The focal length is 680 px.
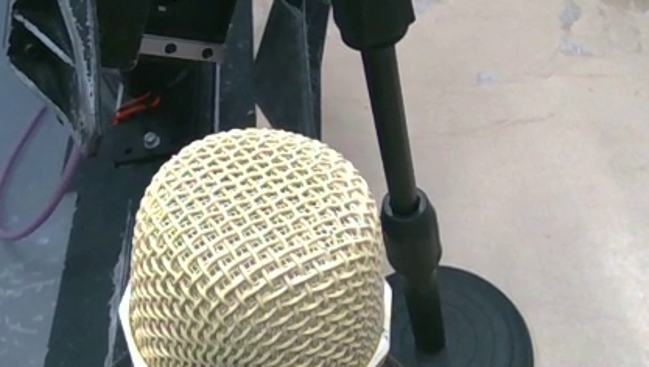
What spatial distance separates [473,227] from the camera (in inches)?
17.61

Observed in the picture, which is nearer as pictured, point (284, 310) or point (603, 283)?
point (284, 310)

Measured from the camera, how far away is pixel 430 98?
20.72 inches

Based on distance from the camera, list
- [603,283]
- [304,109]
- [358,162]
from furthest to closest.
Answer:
1. [358,162]
2. [603,283]
3. [304,109]

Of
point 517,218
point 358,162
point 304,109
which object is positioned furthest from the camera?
point 358,162

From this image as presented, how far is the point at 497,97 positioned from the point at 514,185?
0.084 m

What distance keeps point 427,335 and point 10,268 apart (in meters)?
0.319

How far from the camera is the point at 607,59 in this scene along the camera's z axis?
0.516 metres

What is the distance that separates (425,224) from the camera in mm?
286

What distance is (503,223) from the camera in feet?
1.462

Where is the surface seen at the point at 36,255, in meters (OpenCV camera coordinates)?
(-0.219, 0.055, 0.496)

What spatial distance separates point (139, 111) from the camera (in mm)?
572

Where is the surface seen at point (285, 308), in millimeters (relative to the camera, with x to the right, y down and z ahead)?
(-6, 18, 99)

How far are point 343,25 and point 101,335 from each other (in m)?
0.319

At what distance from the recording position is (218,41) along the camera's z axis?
346 mm

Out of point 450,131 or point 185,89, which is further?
point 185,89

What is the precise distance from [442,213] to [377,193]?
48 millimetres

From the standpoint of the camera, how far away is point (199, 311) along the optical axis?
10.0 cm

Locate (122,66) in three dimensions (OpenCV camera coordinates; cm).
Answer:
(-9.6, -5.6, 31.4)

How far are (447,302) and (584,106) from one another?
0.190 m

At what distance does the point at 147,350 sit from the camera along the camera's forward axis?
0.363ft

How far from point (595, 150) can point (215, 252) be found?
41.8 cm

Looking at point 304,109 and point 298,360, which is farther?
point 304,109
